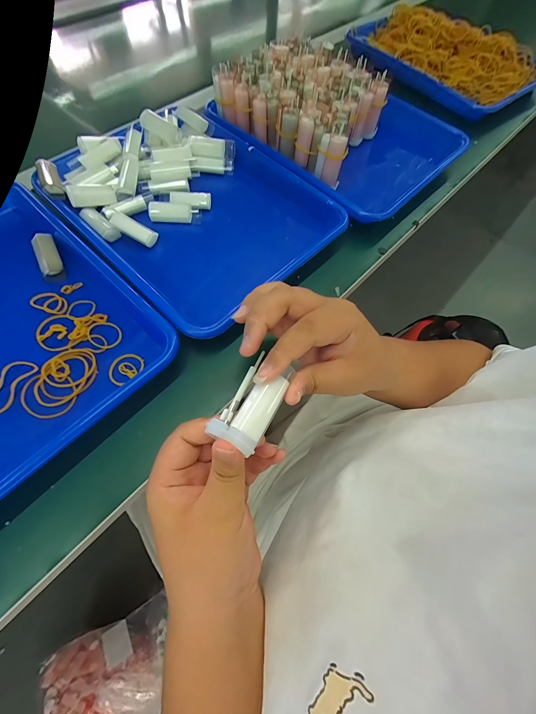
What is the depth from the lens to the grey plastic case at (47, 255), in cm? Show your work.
Edge pixels: (39, 232), (54, 276)
Actual size across the line of sight ~ 5.1 cm
Apparent size = sqrt((54 - 39)**2 + (276 - 232)**2) = 46 px
Focal length ~ 290 px
Depth = focal length * actual size / apparent size = 290 * 5.1 / 46 = 32.2 cm
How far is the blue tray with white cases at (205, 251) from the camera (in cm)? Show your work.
Edge pixels: (34, 175), (206, 338)
Actual size across the line of sight ~ 29.2 cm
Apparent size = sqrt((206 - 34)**2 + (338 - 175)**2) = 237 px
Depth = focal length * actual size / apparent size = 290 * 29.2 / 237 = 35.7 cm
